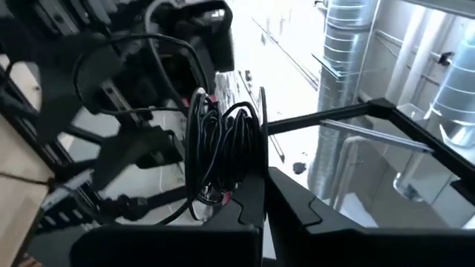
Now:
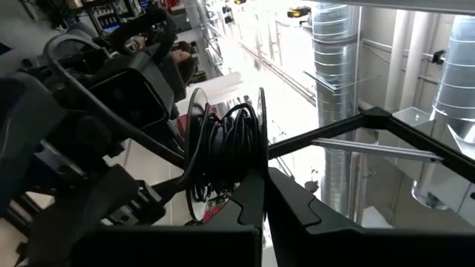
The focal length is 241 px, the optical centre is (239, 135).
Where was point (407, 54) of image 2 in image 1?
[416, 51]
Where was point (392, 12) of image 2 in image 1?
[411, 6]
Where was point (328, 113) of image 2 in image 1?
[328, 99]
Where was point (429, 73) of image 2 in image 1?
[432, 73]
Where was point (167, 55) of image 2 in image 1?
moved
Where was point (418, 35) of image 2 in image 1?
[431, 34]
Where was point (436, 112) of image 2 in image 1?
[432, 111]
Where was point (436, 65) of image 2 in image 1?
[441, 66]
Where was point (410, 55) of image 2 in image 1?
[419, 52]
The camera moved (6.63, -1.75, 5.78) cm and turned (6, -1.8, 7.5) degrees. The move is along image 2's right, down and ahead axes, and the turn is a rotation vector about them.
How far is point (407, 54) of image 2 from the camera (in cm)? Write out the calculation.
Same point in image 1: (416, 51)
Lens distortion: small
Corrected for the turn = (416, 51) rotated by (-6, 1.8, -7.5) degrees = (411, 55)
Disparity in x = 411 - 407 = 4 px, too small to triangulate
Estimated depth ~ 203.8 cm
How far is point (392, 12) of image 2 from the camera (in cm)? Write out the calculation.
Same point in image 1: (411, 6)
Lens distortion: small
Corrected for the turn = (411, 6) rotated by (-6, 1.8, -7.5) degrees = (397, 14)
Disparity in x = 397 - 392 = 5 px, too small to triangulate
Estimated depth ~ 204.4 cm
